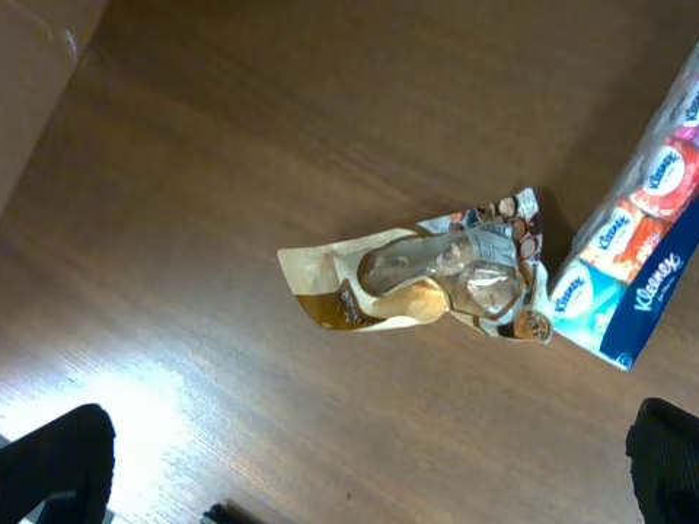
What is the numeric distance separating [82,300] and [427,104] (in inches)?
15.49

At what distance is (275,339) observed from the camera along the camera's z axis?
442 mm

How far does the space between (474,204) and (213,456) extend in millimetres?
330

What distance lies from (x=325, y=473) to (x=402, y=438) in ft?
0.25

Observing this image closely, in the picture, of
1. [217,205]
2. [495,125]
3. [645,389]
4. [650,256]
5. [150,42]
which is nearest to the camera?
[650,256]

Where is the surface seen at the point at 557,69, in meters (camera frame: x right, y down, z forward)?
(0.183, -0.170, 0.401)

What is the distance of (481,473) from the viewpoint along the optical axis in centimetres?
38.1

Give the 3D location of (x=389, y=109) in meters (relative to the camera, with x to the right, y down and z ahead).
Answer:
(0.038, -0.141, 0.437)

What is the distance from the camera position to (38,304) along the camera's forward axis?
51.5 centimetres

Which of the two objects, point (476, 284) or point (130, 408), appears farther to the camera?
point (130, 408)

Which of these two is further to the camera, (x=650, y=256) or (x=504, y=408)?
(x=504, y=408)

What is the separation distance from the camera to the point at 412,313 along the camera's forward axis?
0.35 m

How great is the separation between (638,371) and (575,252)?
116 millimetres

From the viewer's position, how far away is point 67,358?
1.635ft

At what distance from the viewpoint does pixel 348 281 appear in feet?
1.28

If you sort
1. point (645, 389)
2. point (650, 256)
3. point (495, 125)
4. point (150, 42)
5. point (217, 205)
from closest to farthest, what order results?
point (650, 256) < point (645, 389) < point (495, 125) < point (217, 205) < point (150, 42)

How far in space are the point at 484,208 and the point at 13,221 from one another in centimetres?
49.2

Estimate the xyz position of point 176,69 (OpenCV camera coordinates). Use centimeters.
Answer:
(-17.6, -19.9, 50.4)

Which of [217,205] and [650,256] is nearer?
[650,256]

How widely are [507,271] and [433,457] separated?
0.562 ft

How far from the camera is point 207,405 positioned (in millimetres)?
453

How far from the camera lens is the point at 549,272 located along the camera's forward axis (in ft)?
1.27

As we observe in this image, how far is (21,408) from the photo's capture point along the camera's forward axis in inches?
19.95
